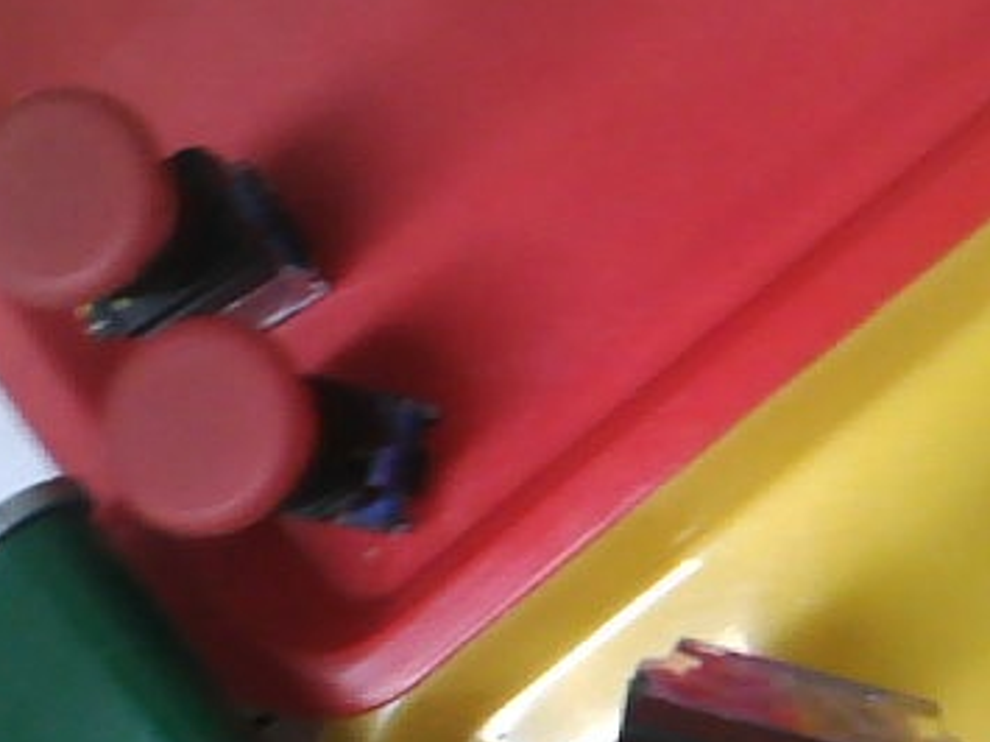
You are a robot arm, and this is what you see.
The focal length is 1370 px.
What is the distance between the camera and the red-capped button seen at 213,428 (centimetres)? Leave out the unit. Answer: 24.1
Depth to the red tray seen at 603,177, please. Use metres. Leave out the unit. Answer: 0.308
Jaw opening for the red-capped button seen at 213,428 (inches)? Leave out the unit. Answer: 1.5
